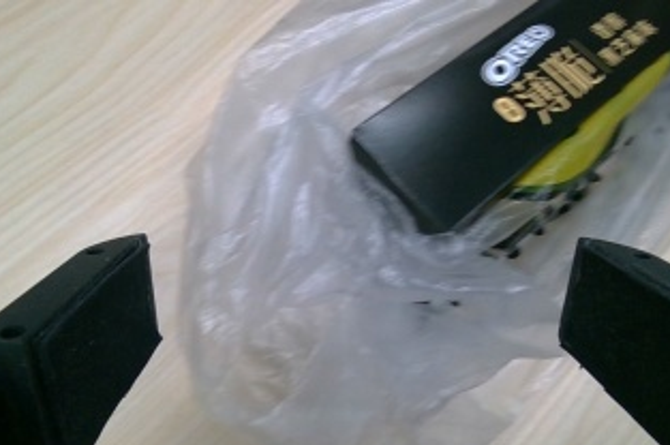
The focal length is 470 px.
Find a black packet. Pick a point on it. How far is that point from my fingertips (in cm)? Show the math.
Where the fingertips would meet: pixel (367, 265), depth ≈ 11.2 cm
Black packet: pixel (463, 133), depth ≈ 17.8 cm
Forward = object depth - fingertip depth = 17.8 - 11.2 = 6.6 cm
Right of the fingertips ≈ 4.3 cm
Down from the fingertips ≈ -4.9 cm
Straight-line distance = √(forward² + right² + down²) = √(6.6² + 4.3² + (-4.9)²) = 9.3 cm
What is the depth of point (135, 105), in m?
0.228
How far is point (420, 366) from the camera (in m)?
0.195
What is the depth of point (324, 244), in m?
0.200
